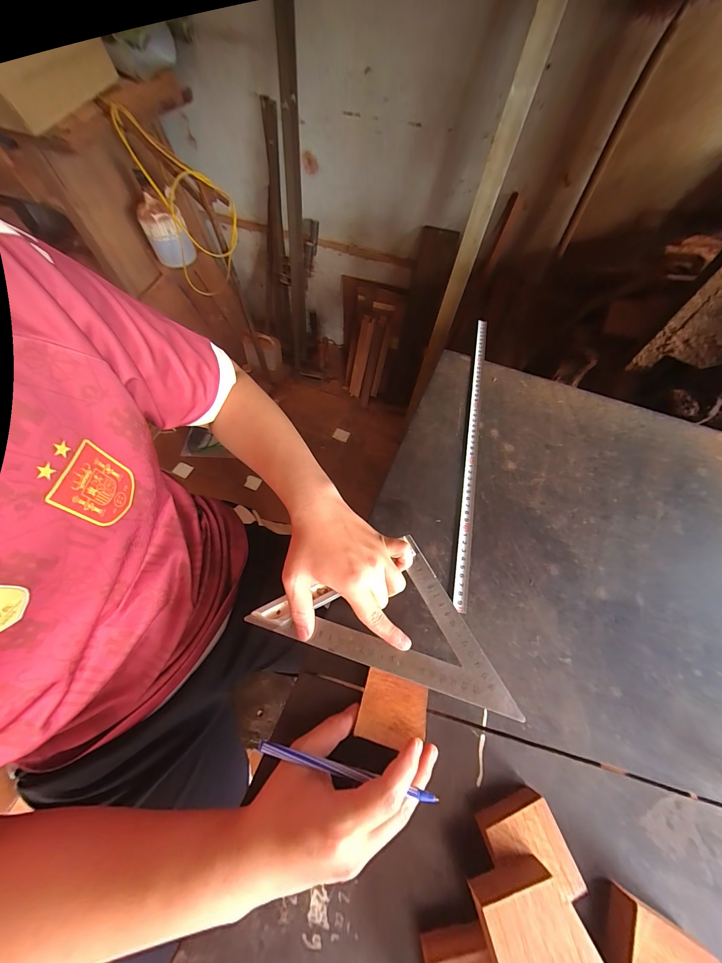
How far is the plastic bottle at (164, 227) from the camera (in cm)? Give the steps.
Edge pixels: (144, 191), (184, 267)
Real span across the line of sight ≈ 29.5 cm
Span in pixels = √((184 − 144)² + (267 − 191)²) = 86 px
Focal length ≈ 320 px
Distance from the camera = focal length × real span ÷ span in pixels = 320 × 29.5 ÷ 86 = 109.8 cm
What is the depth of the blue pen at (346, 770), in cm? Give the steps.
Edge pixels: (257, 746), (438, 800)
Real span across the line of sight ≈ 14.6 cm
Span in pixels = √((438 − 257)² + (800 − 746)²) = 189 px
Distance from the camera = focal length × real span ÷ span in pixels = 320 × 14.6 ÷ 189 = 24.7 cm
